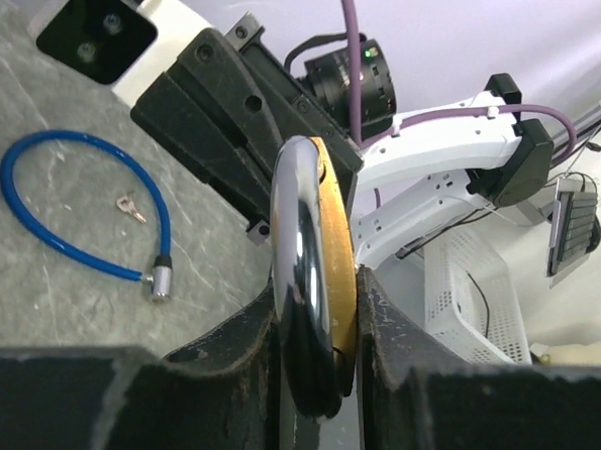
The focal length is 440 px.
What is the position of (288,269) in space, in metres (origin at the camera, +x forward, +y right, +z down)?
(0.089, -0.002, 0.009)

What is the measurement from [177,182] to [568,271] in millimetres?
723

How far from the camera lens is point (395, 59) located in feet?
2.295

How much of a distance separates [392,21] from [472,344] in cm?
61.3

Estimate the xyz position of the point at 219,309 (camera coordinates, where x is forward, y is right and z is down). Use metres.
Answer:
(0.601, -0.106, 0.113)

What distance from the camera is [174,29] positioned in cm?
22.0

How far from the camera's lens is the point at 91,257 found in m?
0.518

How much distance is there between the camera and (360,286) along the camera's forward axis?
4.67 inches

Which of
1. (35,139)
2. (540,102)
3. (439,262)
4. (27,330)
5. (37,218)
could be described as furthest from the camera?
(439,262)

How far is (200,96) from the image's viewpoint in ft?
0.671

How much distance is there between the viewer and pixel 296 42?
27.23 inches

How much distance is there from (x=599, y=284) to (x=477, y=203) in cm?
128.2

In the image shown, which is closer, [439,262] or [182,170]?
[182,170]

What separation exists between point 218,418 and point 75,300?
50.2cm

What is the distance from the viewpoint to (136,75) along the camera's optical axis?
0.224 metres

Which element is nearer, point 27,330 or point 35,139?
point 27,330

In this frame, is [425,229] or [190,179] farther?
[190,179]

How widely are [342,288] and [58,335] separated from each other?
45.0 centimetres

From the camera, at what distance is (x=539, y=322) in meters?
1.579

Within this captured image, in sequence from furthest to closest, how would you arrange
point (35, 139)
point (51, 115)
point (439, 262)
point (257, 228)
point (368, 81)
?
point (439, 262) > point (51, 115) > point (35, 139) > point (368, 81) > point (257, 228)

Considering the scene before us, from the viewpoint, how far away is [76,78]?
2.169ft

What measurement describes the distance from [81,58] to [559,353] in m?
1.760

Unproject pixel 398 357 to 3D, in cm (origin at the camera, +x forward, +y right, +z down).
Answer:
(7.2, 1.7, 2.2)
